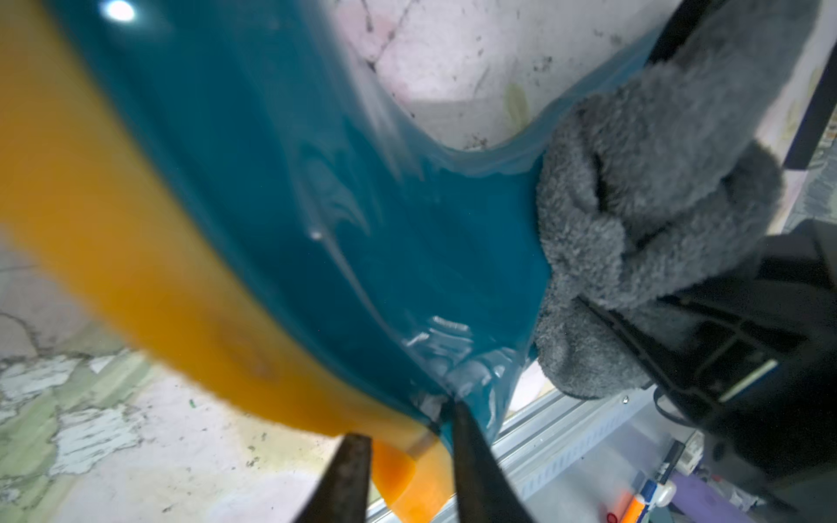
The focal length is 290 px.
(1) For a student exercise: find the displacement, in the gripper frame, from the fingertips to the grey cloth near [661, 184]. Reply in plain English.
Solution: The end effector reaches the grey cloth near [661, 184] with its fingertips after moving 2.7 inches to the right, 2.7 inches up and 0.7 inches forward.
